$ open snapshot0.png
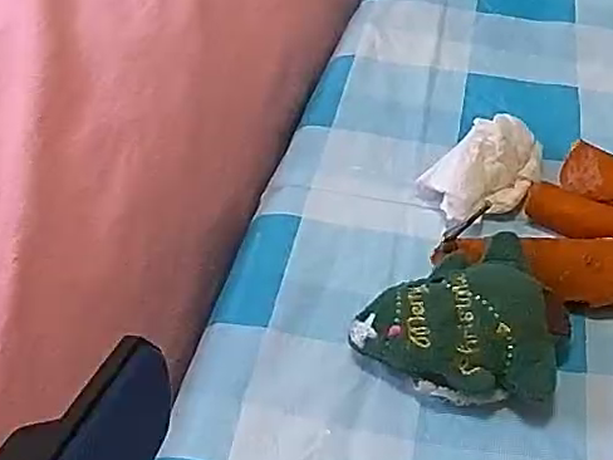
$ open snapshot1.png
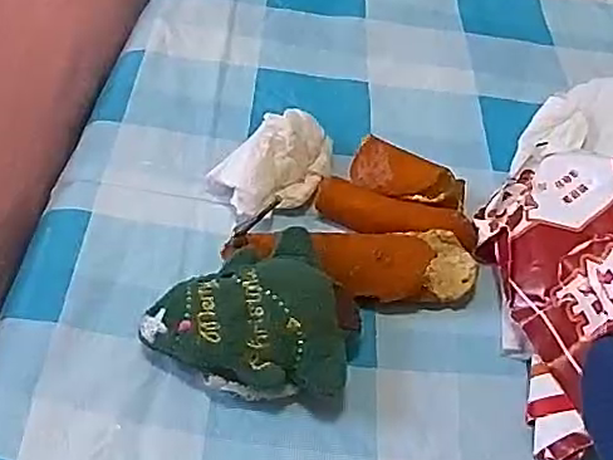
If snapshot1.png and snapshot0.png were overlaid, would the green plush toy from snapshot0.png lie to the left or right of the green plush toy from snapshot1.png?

Right.

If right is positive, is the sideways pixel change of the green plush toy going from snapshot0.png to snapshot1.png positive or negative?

Negative.

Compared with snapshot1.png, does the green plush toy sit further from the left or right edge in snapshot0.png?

Left.

